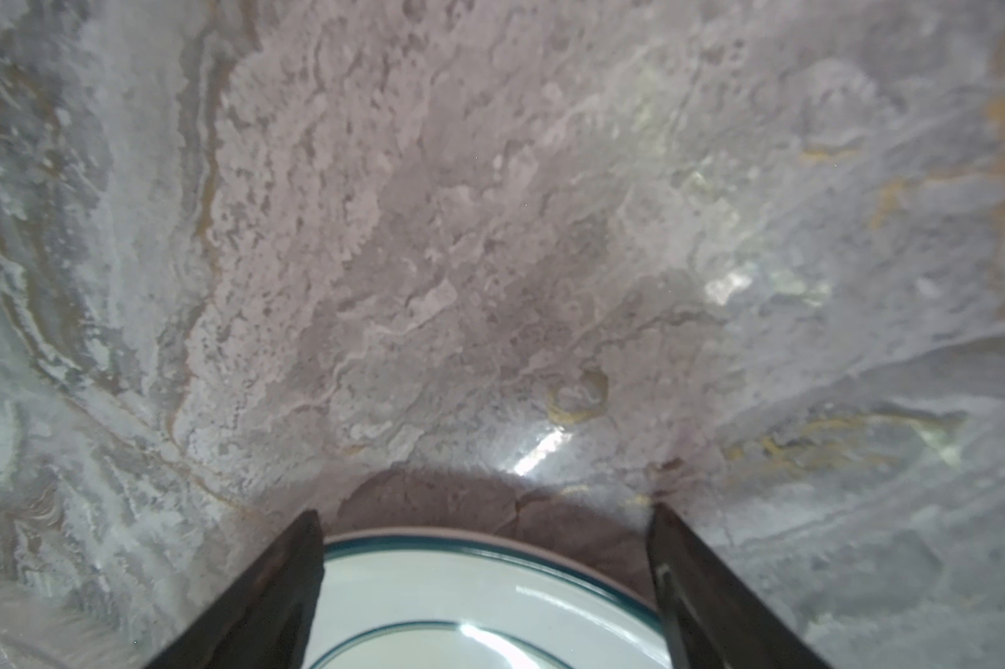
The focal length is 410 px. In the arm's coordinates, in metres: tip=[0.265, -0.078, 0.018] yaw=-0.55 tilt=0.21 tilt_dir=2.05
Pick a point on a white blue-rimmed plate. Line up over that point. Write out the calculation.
White blue-rimmed plate: pixel (436, 601)
Spot straight below the gripper: (485, 501)
Gap right in the image ≈ -0.012 m
Gap up in the image ≈ -0.027 m
Image right, in the arm's axes = (cos(yaw), sin(yaw)) = (cos(-0.55), sin(-0.55)) = (0.853, -0.523)
Image up, in the arm's axes = (-sin(yaw), cos(yaw)) = (0.523, 0.853)
Move = gap right × image right + gap up × image up = -0.012 × (0.853, -0.523) + (-0.027) × (0.523, 0.853) = (-0.024, -0.017) m
New position = tip + move = (0.265, -0.078) + (-0.024, -0.017) = (0.241, -0.095) m
Distance to move = √((-0.024)² + (-0.017)²) = 0.029 m
Lined up already (within 0.02 m)? 0.029 ≥ 0.02, so no
